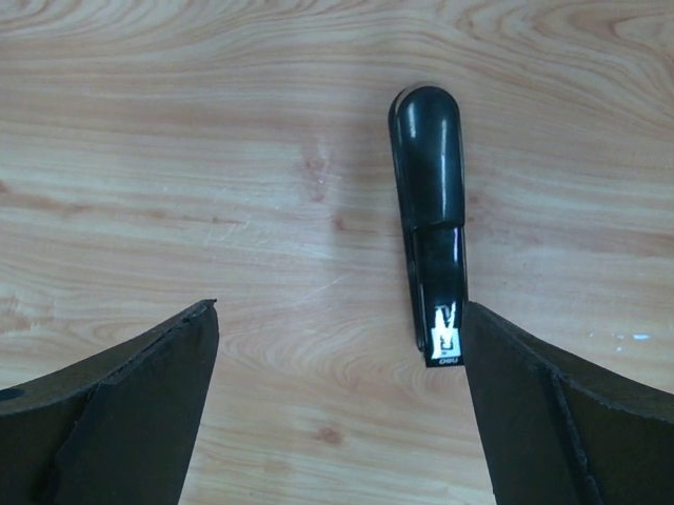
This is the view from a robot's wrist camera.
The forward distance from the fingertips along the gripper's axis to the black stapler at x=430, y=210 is 6.8 centimeters.
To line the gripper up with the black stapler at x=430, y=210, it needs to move 4.2 centimeters right.
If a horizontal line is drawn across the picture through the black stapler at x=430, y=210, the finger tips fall below it.
